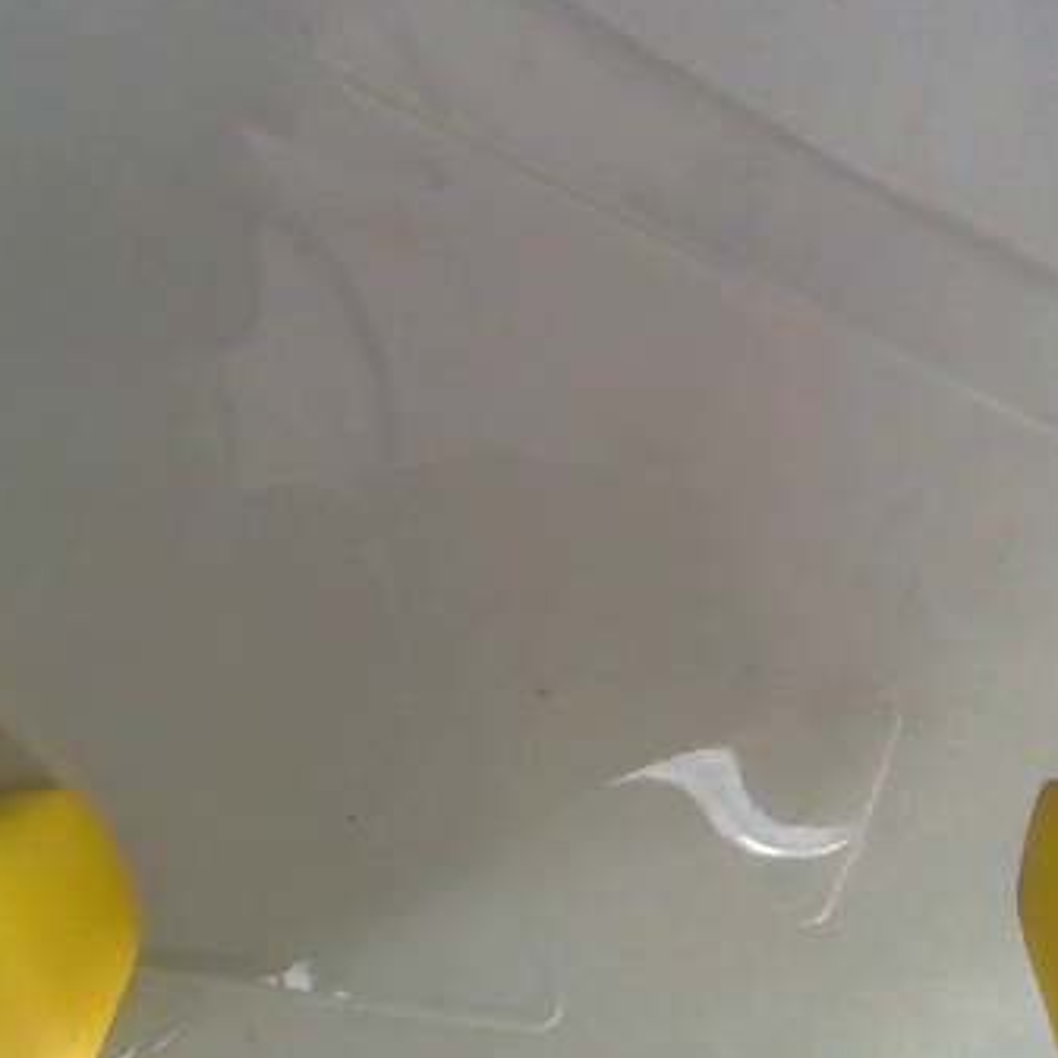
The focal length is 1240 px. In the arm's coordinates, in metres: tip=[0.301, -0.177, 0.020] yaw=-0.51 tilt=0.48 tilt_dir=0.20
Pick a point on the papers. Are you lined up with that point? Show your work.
Papers: pixel (458, 517)
Spot straight below the gripper: (519, 817)
Gap right in the image ≈ -0.005 m
Gap up in the image ≈ 0.025 m
Image right, in the arm's axes = (cos(yaw), sin(yaw)) = (cos(-0.51), sin(-0.51)) = (0.873, -0.488)
Image up, in the arm's axes = (-sin(yaw), cos(yaw)) = (0.488, 0.873)
Move = gap right * image right + gap up * image up = -0.005 * (0.873, -0.488) + 0.025 * (0.488, 0.873) = (0.008, 0.024) m
Target = tip + move = (0.301, -0.177) + (0.008, 0.024) = (0.309, -0.153) m
Length of the move = sqrt(0.008^2 + 0.024^2) = 0.025 m
Lined up (within 0.02 m)? 0.025 >= 0.02, so no
